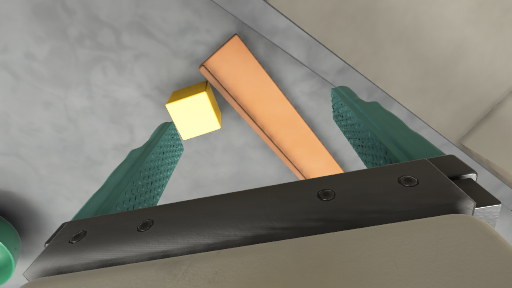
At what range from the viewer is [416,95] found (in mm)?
1394

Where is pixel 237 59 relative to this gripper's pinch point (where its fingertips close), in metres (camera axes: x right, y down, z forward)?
(-0.020, -0.082, 0.120)

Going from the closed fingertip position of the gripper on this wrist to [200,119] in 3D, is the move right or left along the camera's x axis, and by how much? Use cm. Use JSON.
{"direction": "left", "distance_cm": 6.2}

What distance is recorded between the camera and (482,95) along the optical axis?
1441mm

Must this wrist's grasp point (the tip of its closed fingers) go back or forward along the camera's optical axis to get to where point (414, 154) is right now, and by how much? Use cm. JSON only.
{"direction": "back", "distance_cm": 9.4}

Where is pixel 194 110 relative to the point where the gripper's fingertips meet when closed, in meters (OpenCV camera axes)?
(-0.067, -0.021, 0.108)

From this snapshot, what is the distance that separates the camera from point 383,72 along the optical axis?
131.0 cm

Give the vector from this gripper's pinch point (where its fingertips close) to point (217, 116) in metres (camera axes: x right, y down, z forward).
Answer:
(-0.044, -0.016, 0.123)

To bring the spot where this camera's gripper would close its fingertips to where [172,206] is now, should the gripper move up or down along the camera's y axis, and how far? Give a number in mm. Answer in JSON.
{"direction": "down", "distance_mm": 35}

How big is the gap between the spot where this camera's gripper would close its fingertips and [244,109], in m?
0.15

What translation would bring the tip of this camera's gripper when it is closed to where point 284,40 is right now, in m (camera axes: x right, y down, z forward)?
(0.033, -0.097, 0.100)

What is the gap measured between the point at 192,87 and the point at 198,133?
2.25 inches

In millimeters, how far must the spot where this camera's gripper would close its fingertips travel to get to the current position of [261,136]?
163

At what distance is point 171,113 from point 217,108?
0.196 feet

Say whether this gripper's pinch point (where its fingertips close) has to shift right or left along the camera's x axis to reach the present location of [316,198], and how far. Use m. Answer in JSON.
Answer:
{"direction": "right", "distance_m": 0.018}

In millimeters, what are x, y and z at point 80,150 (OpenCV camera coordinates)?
(-237, 9, 351)

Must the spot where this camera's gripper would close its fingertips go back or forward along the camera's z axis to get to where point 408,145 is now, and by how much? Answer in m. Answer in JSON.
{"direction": "back", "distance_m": 0.088}

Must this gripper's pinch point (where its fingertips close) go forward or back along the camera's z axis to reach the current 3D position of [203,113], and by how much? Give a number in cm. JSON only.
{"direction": "forward", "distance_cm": 11.1}

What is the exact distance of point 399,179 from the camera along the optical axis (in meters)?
0.07

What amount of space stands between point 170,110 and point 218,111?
0.06m
